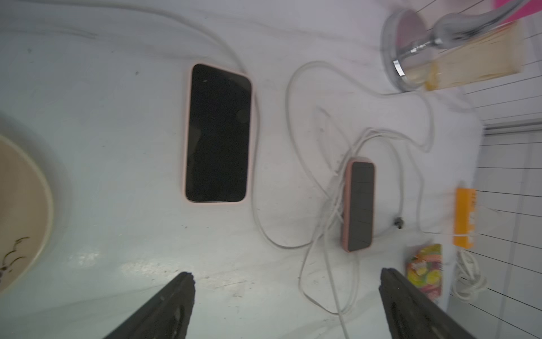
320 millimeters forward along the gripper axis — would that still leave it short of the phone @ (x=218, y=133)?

no

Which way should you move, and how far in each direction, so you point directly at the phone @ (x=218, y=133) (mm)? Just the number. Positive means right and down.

(-70, -22)

